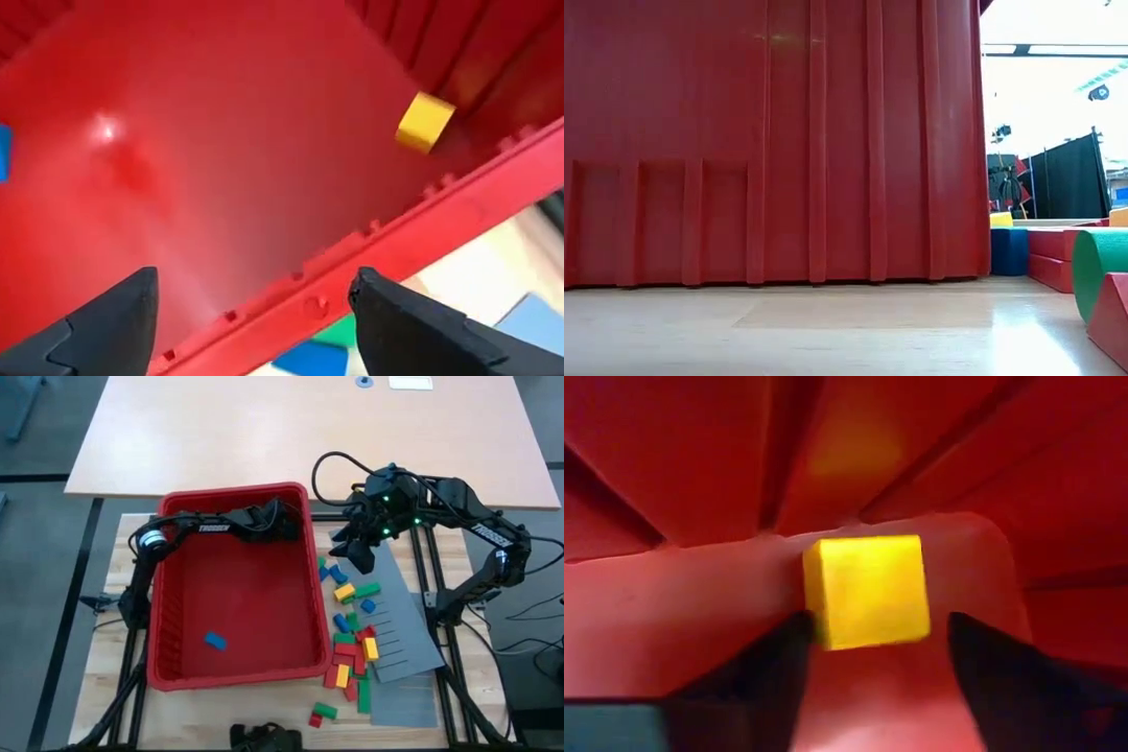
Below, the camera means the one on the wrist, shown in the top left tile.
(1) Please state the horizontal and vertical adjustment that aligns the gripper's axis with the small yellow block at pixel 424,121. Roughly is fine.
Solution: right by 14 cm and up by 2 cm
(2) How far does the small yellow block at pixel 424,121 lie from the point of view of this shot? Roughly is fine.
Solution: 31 cm
